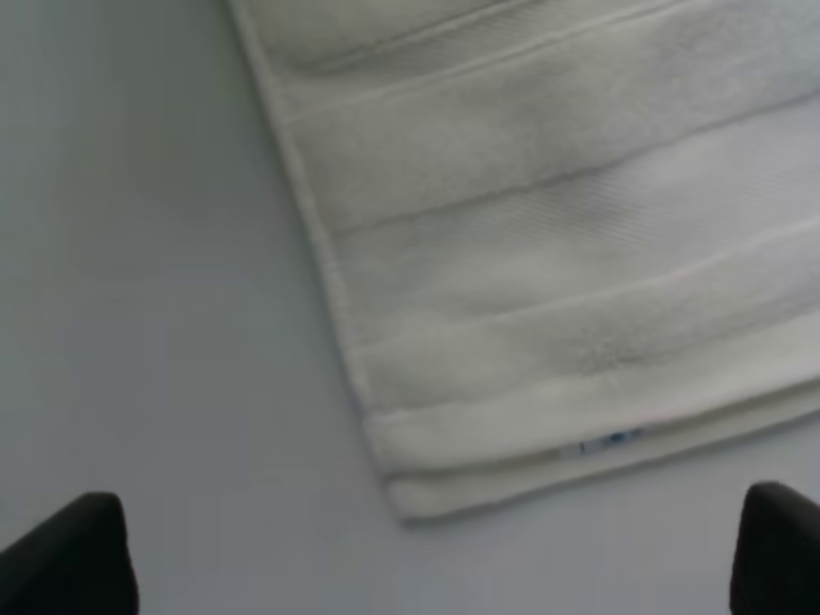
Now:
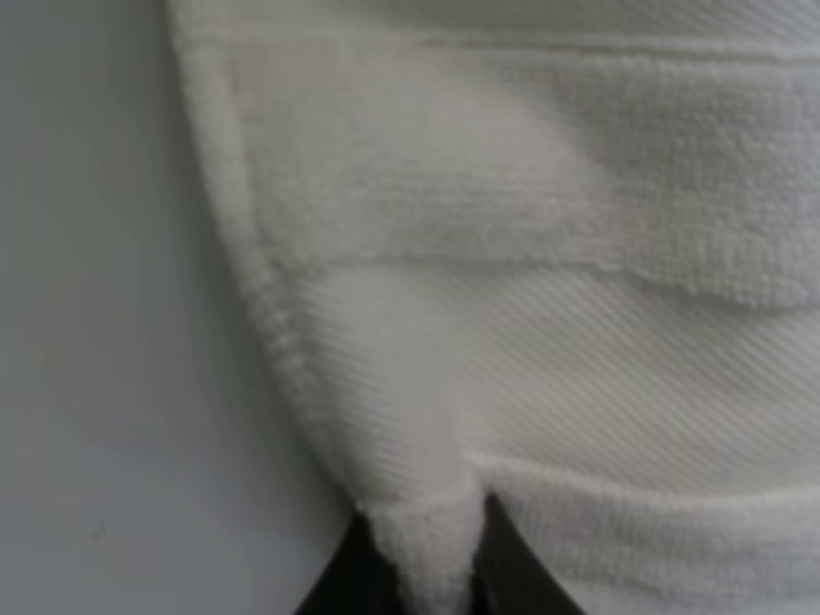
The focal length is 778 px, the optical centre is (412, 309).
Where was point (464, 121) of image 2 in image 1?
[382, 111]
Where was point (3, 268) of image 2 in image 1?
[185, 257]
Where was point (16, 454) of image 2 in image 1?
[215, 354]
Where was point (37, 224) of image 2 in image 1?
[195, 230]
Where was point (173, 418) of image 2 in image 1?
[286, 313]
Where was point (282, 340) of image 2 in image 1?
[326, 253]
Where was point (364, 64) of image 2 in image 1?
[324, 100]
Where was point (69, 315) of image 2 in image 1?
[222, 272]
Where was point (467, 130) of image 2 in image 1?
[384, 115]
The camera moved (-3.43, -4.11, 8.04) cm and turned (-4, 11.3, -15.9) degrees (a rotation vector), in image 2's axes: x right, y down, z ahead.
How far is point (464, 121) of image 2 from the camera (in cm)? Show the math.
Match in image 1: (382, 111)
Lens distortion: small
Corrected for the turn = (382, 111) rotated by (4, -11.3, 15.9) degrees = (291, 25)
Disparity in x = 291 - 464 = -173 px
Pixels from centre = 291 - 412 = -121 px
Depth = (focal length × move right - pixels from centre × move ahead) / disparity = (778 × (-3.43) - (-121) × 8.04) / (-173) = (-2668.54 - (-972.84)) / (-173) = -1695.7 / (-173) = 9.8 cm
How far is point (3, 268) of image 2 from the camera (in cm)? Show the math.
Match in image 1: (185, 257)
Lens distortion: small
Corrected for the turn = (185, 257) rotated by (4, -11.3, 15.9) degrees = (38, 108)
Disparity in y = 108 - 268 = -160 px
Pixels from centre = 108 - 309 = -201 px
Depth = (focal length × move down - pixels from centre × move ahead) / disparity = (778 × (-4.11) - (-201) × 8.04) / (-160) = (-3197.58 - (-1616.04)) / (-160) = -1581.54 / (-160) = 9.9 cm
